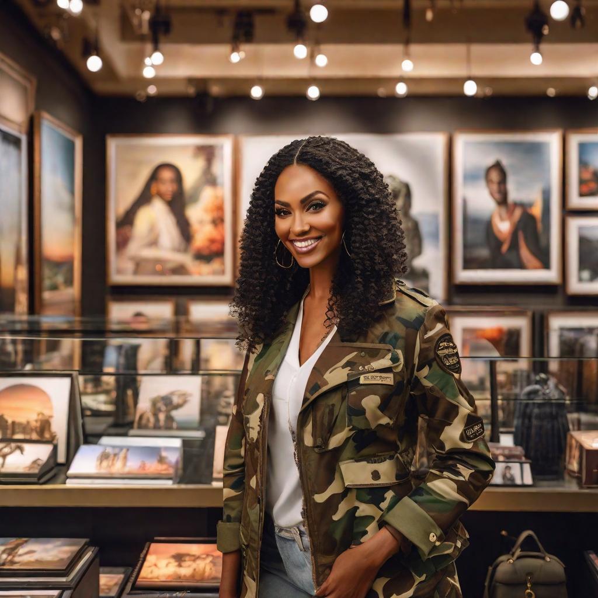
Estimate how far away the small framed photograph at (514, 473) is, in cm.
191.5
